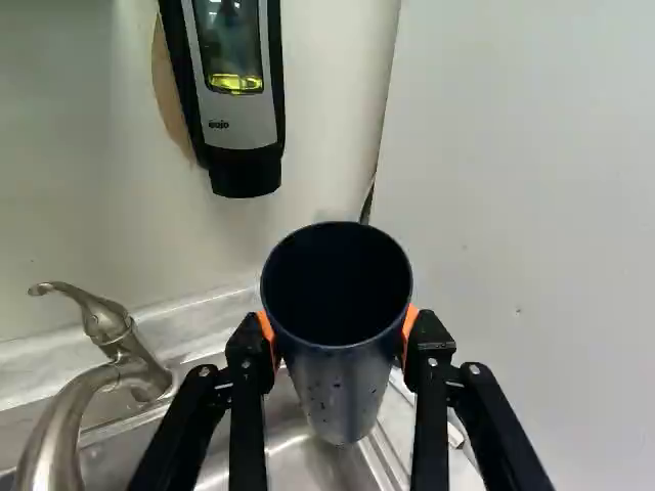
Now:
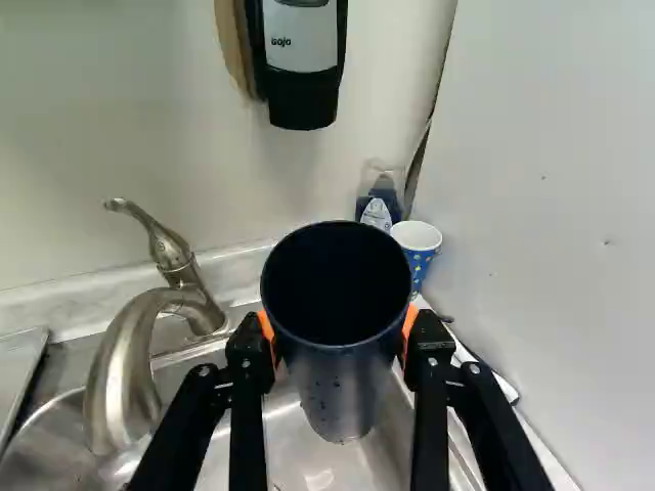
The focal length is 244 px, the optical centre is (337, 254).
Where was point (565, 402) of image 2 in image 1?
hidden
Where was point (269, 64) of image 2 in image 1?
[208, 144]
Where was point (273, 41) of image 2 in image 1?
[211, 124]
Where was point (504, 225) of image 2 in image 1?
[438, 282]
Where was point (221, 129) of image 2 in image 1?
[165, 190]
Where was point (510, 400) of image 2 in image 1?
[455, 444]
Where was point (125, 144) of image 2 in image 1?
[57, 210]
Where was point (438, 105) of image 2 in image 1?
[380, 165]
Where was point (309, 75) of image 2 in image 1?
[250, 151]
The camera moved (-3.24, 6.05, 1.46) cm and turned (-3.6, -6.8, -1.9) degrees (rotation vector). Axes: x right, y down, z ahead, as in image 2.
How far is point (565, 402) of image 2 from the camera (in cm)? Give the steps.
Match in image 1: hidden, so can't triangulate
Depth ≈ 28.0 cm
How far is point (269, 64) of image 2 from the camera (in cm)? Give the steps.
Match in image 1: (208, 144)
Lens distortion: small
With the camera's turn undone = (208, 144) rotated by (3.6, 6.8, 1.9) degrees = (244, 128)
Shift in y = 128 - 64 = 64 px
Pixels from centre = 128 - 254 = -126 px
Depth = (focal length * move down - pixels from centre * move ahead) / shift = (244 * 6.05 - (-126) * 1.46) / 64 = (1476.2 - (-183.96)) / 64 = 1660.16 / 64 = 25.9 cm
